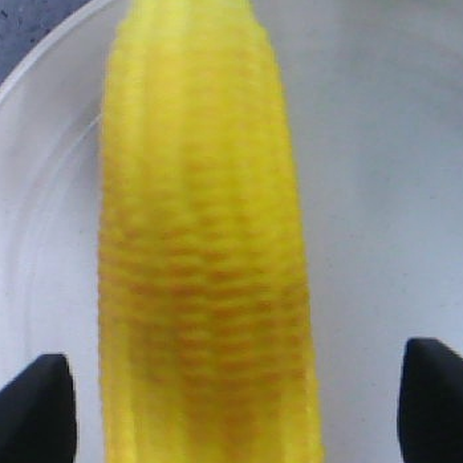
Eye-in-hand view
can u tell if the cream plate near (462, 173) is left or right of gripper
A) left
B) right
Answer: B) right
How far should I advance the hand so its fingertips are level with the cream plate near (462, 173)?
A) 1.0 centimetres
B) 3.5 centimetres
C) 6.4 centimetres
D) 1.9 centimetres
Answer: C) 6.4 centimetres
